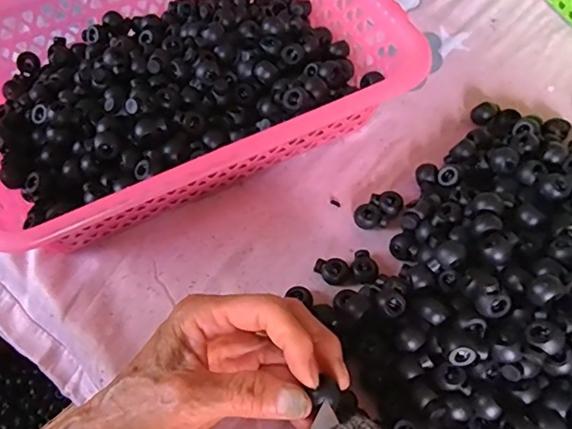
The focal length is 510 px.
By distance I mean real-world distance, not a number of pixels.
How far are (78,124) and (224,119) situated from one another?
0.326 feet

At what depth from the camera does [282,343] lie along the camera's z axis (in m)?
0.25

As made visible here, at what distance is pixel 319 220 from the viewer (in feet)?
1.19

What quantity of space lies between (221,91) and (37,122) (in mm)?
129

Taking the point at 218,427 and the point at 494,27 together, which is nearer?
the point at 218,427

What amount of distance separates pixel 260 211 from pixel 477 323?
155mm

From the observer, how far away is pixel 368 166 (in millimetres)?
387

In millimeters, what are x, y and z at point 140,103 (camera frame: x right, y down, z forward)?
(-98, -74, 329)

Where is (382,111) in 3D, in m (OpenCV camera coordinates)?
(0.073, -0.081, 0.414)

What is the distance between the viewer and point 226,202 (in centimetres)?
36.7

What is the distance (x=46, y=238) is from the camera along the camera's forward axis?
272mm

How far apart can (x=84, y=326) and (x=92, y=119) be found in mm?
137

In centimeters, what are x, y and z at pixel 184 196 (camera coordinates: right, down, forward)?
(-7.1, -1.2, 34.3)

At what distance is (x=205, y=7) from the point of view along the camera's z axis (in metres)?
0.39

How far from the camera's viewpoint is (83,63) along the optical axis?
36.5cm

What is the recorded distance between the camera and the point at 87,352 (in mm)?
309

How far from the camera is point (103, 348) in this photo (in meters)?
0.31

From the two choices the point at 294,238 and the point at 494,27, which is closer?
the point at 294,238

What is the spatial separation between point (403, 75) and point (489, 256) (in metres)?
0.12

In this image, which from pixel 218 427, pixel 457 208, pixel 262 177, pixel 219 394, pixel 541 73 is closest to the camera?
pixel 219 394

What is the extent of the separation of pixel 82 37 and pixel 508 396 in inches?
15.31

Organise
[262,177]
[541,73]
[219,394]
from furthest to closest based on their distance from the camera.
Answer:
[541,73] > [262,177] > [219,394]

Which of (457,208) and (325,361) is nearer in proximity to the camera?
(325,361)
